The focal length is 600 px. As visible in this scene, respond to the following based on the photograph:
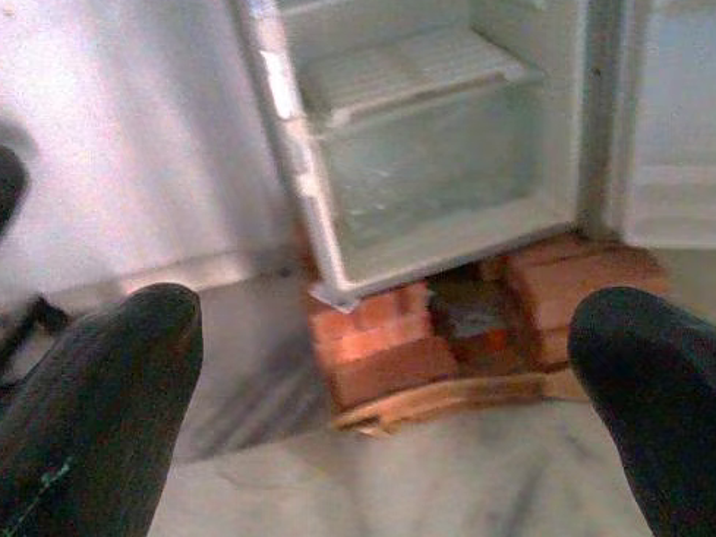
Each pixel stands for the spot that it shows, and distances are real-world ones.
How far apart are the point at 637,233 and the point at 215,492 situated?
0.76 m

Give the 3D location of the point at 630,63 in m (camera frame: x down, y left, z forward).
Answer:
(-0.250, -0.332, 0.733)

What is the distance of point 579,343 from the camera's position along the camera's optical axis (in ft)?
0.33

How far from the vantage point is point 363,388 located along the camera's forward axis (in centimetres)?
99.3

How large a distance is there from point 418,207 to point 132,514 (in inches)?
37.23

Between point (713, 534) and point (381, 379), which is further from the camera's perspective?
point (381, 379)

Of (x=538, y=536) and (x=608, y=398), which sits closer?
(x=608, y=398)

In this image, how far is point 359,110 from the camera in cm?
86.4

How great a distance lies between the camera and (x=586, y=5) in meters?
0.76

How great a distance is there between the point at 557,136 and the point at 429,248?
0.850 ft

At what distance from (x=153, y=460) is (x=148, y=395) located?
0.033 feet

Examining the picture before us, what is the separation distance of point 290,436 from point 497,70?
67.8 centimetres

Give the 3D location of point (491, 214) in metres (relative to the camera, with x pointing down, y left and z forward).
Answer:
(-0.090, -0.223, 1.009)

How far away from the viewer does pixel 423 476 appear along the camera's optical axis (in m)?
0.93

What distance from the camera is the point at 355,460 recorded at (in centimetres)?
96.6

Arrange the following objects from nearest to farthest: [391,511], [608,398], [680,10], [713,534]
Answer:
[713,534], [608,398], [680,10], [391,511]

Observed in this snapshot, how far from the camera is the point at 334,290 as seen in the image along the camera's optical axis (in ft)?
3.06

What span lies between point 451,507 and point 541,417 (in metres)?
0.21

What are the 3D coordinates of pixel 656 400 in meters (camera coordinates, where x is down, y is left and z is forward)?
(0.018, -0.040, 0.079)

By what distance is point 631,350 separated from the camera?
85mm

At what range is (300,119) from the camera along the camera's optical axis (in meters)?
0.76

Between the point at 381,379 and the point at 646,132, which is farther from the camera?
the point at 381,379

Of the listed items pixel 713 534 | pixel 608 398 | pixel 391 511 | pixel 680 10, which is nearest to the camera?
pixel 713 534
